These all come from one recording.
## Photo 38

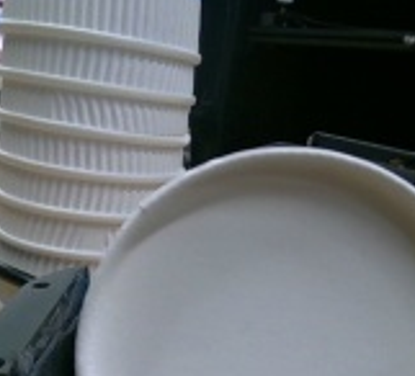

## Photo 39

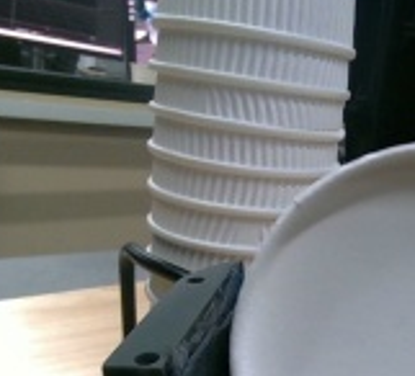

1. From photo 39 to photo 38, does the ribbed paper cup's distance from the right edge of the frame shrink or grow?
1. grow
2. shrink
1
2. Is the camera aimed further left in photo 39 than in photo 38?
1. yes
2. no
1
